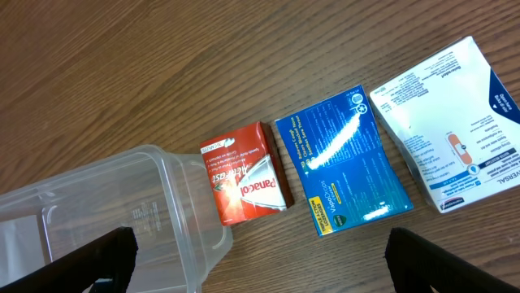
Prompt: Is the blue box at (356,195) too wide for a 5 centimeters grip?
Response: yes

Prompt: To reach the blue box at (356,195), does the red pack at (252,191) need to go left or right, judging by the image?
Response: right

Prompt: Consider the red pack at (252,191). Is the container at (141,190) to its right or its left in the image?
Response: left

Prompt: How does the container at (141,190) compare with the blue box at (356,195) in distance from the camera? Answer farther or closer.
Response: farther

